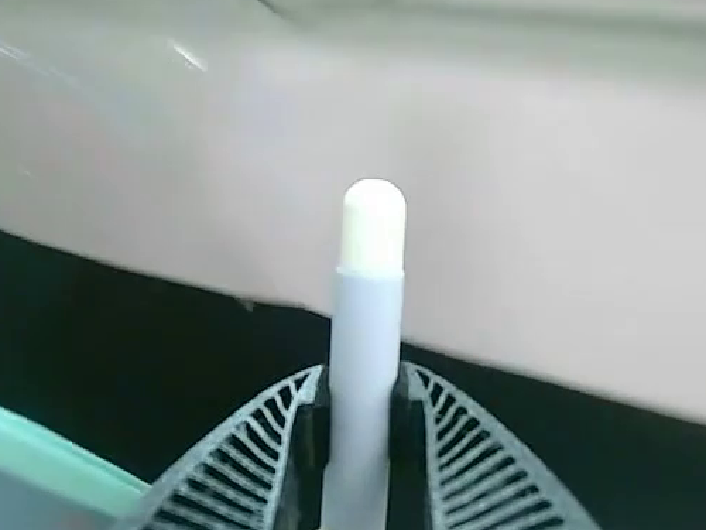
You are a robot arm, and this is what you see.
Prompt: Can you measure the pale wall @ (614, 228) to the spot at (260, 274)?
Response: 261 mm

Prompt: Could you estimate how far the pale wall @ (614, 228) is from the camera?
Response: 312 mm

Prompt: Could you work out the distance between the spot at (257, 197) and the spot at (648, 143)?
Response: 244 mm

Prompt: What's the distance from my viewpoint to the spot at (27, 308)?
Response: 529 mm

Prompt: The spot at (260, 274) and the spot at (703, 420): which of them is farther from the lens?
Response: the spot at (260, 274)

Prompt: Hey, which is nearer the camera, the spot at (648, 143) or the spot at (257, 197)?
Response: the spot at (648, 143)

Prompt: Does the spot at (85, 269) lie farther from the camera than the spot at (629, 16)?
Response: yes

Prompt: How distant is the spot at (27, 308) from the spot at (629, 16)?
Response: 484 mm

